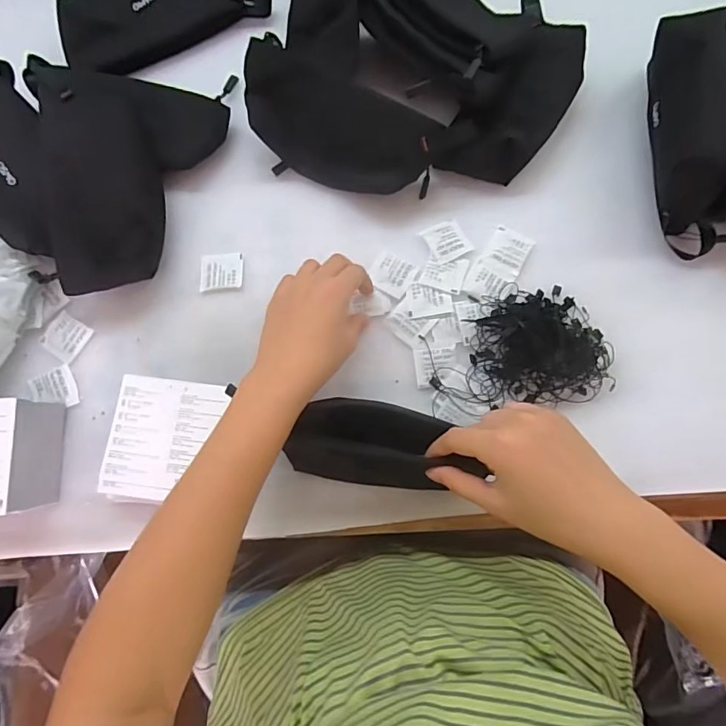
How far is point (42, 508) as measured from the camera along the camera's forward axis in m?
0.423

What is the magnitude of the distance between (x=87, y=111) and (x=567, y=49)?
0.458m

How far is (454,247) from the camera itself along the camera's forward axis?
459 mm

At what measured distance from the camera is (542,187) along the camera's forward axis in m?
0.474

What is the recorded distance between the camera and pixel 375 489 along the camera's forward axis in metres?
0.420

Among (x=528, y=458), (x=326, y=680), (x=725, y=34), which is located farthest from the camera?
(x=725, y=34)

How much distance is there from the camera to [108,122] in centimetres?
44.7

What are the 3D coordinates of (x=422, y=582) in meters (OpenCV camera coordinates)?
(0.050, 0.182, 0.391)

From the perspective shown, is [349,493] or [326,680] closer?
[326,680]

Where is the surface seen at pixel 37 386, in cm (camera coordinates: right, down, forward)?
(-30.3, 2.2, 44.1)

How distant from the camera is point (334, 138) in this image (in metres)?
0.443

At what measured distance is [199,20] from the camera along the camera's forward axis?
0.516 meters

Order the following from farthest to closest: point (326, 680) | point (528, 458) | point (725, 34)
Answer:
point (725, 34) > point (326, 680) > point (528, 458)

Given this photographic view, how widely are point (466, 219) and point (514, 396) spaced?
0.181 m

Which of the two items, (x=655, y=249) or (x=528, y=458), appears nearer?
(x=528, y=458)

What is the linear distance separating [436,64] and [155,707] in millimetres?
524

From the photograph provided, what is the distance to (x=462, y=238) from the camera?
1.515 ft

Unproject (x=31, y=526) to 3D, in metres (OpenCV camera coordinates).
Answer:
(-0.301, 0.149, 0.430)

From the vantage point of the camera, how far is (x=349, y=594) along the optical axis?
0.404 metres

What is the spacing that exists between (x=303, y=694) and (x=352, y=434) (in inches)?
7.35

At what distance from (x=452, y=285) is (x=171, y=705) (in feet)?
1.241

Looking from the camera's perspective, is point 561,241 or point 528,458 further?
point 561,241

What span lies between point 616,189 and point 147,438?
0.499m
